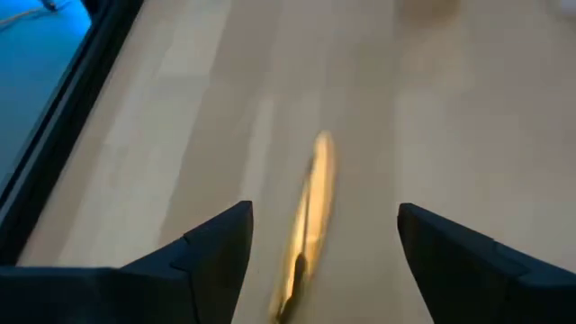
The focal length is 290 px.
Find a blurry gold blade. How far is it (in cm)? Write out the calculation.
Location: (306, 224)
Edge pixels: (293, 225), (326, 234)
Apparent size = sqrt((326 - 293)^2 + (234 - 225)^2) = 34 px
True size: about 1.9 cm
Distance = focal length * true size / apparent size = 290 * 1.9 / 34 = 16.2 cm
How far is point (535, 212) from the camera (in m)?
0.152
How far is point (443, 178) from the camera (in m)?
0.168
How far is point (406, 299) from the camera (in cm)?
14.6
